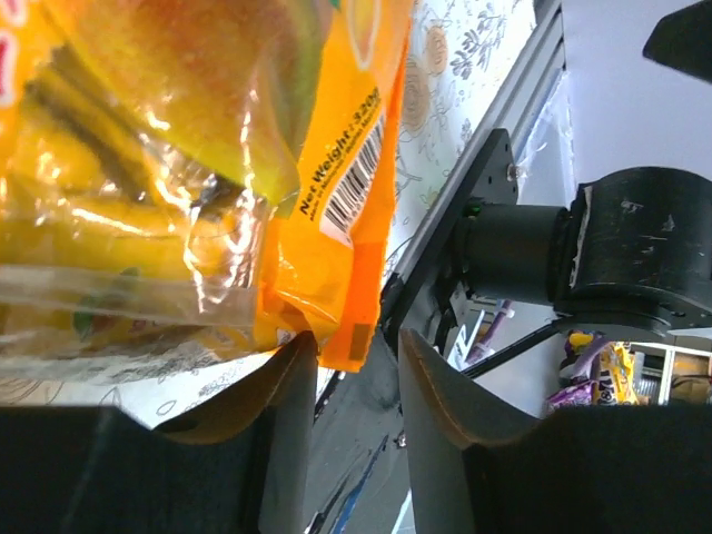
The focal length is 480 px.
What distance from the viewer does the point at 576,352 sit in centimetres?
61.9

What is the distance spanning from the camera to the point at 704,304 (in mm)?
218

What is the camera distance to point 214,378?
172mm

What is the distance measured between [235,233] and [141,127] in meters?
0.02

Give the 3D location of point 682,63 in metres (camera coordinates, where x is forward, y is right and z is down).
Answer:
(0.152, 0.106, -0.066)

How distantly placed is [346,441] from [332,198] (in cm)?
15.7

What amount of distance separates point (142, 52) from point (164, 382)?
0.11m

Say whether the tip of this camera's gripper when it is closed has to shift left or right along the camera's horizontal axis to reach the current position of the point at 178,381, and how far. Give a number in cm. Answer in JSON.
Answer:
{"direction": "left", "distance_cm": 6.0}

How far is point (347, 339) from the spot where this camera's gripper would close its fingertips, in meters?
0.004

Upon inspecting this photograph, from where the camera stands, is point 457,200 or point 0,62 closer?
point 0,62

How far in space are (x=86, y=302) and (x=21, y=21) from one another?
39 mm

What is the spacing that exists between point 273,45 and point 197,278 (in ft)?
0.15

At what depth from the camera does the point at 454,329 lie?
0.32 metres

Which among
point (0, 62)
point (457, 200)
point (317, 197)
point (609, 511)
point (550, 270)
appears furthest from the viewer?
point (457, 200)

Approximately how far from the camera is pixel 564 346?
0.63m

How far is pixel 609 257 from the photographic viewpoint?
0.774ft

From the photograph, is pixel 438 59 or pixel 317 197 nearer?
pixel 317 197

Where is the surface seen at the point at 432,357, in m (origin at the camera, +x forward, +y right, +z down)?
(0.113, 0.018, 0.021)

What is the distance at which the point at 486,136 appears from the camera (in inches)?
13.81

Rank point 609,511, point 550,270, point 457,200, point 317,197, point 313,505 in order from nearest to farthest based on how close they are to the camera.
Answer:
point 609,511
point 317,197
point 313,505
point 550,270
point 457,200

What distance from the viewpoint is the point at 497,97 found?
364 millimetres

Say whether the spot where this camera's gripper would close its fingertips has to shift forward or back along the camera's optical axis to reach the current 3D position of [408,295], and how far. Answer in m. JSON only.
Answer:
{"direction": "forward", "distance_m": 0.122}

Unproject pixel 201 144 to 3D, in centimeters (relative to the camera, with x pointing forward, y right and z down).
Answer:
(8.3, -2.6, -2.1)

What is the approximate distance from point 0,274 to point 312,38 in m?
0.07

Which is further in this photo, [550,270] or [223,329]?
[550,270]

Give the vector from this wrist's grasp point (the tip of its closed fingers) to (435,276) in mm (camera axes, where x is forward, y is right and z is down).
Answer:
(138, 47, -15)

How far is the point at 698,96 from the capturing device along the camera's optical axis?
18.76 inches
